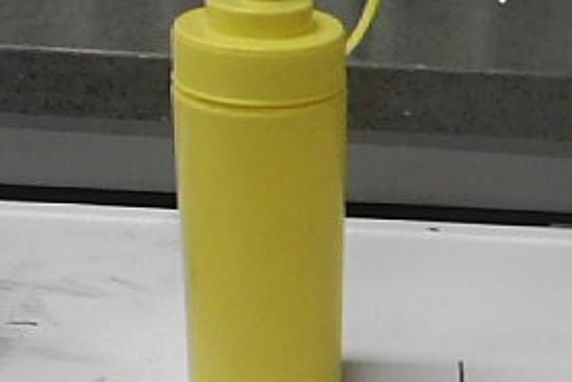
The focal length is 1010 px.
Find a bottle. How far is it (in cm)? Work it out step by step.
Pixel: (259, 93)
Edge pixels: (177, 124), (346, 146)
Apparent span = sqrt((346 - 177)^2 + (146 - 124)^2) = 170 px
Actual span ≈ 6.2 cm
Depth = focal length * actual span / apparent span = 1010 * 6.2 / 170 = 36.8 cm
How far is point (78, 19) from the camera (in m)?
0.616
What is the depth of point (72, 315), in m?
0.491
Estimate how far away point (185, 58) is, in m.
0.340
